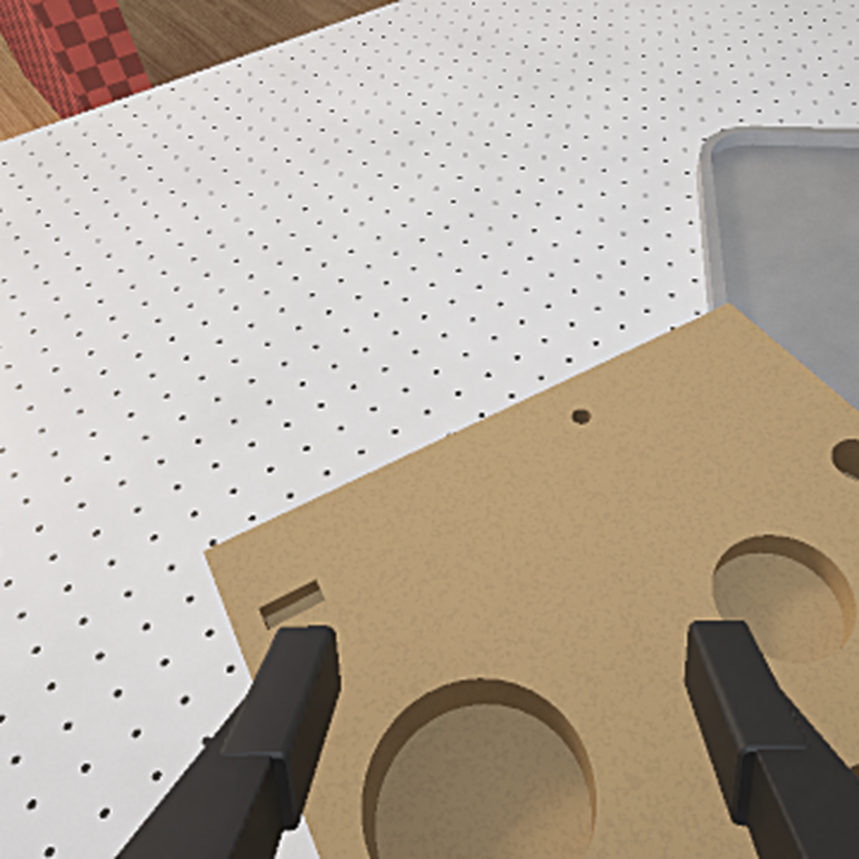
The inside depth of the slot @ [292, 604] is 5 mm.
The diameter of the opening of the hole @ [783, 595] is 28 mm.
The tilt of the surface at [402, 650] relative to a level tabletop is 0 degrees.
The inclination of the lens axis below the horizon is 50 degrees.
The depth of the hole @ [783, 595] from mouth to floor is 8 mm.
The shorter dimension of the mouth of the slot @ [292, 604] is 6 mm.
